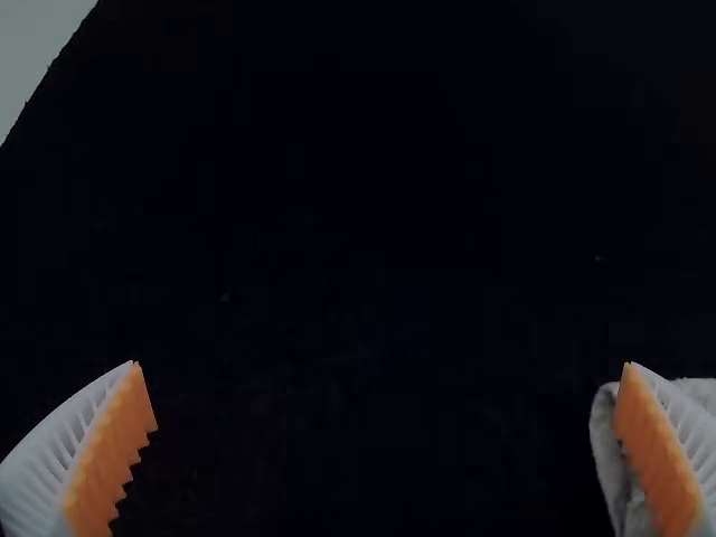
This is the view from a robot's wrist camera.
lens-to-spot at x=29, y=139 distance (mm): 277
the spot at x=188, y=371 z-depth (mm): 223
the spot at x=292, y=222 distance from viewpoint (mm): 270
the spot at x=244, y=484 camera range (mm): 202
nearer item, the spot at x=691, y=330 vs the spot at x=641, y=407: spot at x=641, y=407
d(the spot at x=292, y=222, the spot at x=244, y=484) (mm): 120
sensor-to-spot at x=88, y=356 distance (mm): 217
